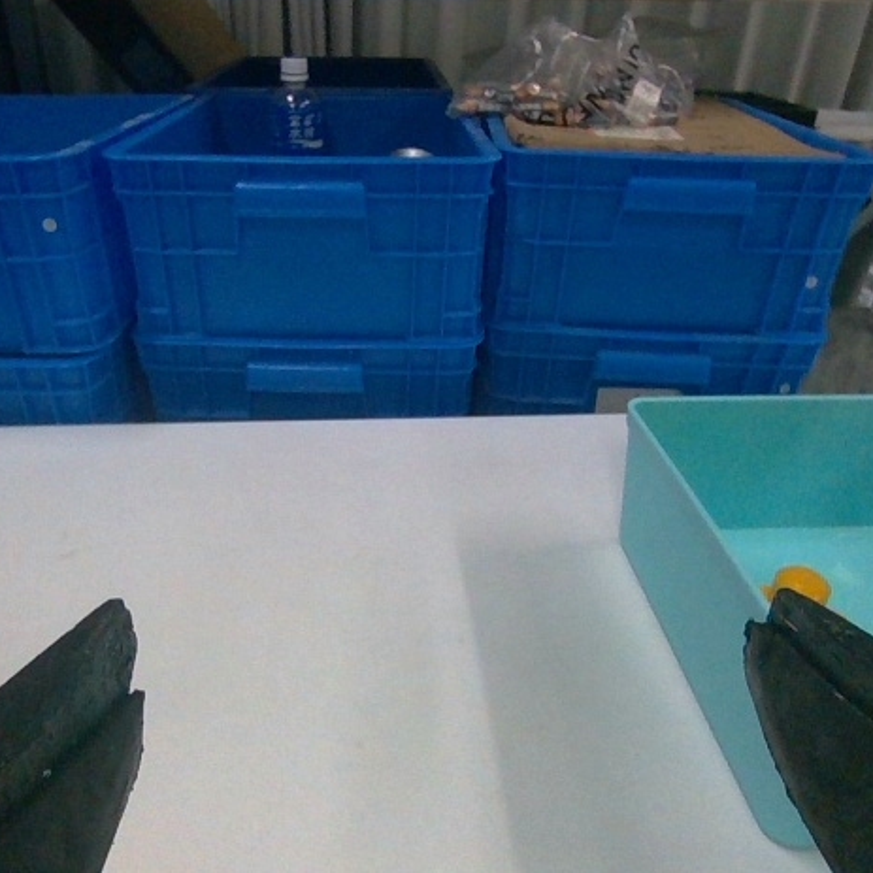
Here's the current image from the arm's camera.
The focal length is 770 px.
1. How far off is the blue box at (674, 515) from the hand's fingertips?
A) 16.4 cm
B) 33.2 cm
B)
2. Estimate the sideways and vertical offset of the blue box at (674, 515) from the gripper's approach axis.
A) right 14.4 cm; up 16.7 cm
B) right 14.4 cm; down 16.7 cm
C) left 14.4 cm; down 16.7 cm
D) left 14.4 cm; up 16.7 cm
B)
